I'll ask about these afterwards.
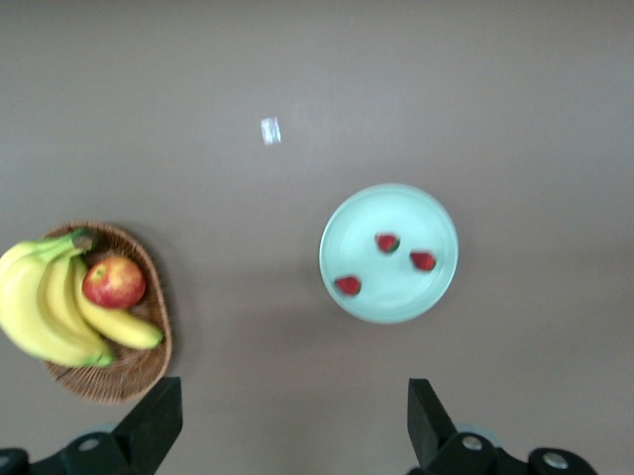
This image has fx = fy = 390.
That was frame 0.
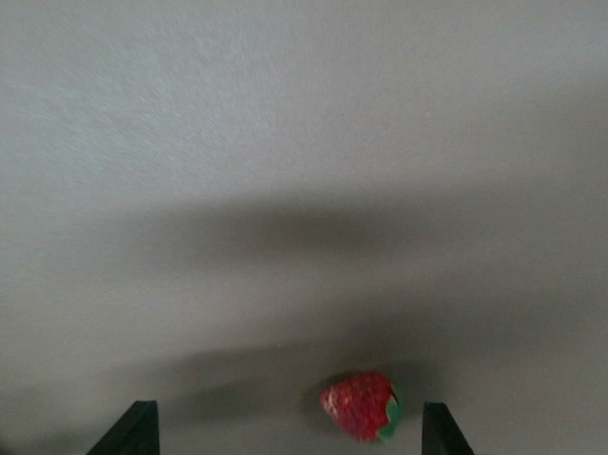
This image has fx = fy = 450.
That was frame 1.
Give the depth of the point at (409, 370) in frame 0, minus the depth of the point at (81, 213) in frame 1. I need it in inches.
16.1 in
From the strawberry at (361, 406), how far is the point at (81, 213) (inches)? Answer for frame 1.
5.8 in
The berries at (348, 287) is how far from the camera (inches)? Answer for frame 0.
21.7 in
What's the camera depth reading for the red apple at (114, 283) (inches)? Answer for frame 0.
20.3 in
